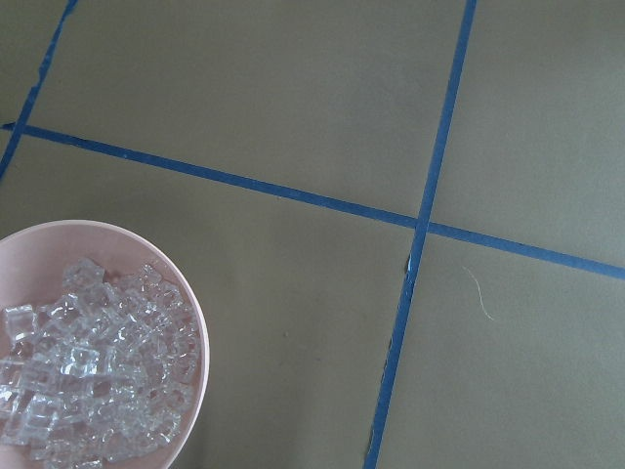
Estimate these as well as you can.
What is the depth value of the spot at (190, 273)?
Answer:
Roughly 41.3 cm.
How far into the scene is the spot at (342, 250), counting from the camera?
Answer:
Roughly 41.3 cm.
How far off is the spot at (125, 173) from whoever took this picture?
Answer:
Roughly 43.3 cm.
